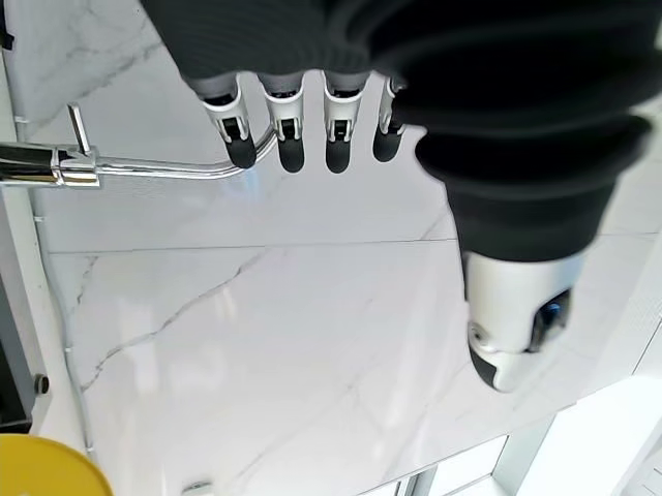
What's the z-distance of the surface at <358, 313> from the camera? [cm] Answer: Around 71.0 cm
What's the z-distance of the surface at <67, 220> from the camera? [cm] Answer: Around 43.8 cm
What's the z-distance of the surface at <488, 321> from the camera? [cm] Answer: Around 10.7 cm
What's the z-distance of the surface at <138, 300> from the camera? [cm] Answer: Around 50.9 cm
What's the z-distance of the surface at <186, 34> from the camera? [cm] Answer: Around 6.7 cm
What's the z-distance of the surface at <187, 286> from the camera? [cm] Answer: Around 53.5 cm
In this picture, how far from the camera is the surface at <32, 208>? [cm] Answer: Around 41.8 cm
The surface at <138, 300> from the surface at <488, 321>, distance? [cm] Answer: Around 54.2 cm
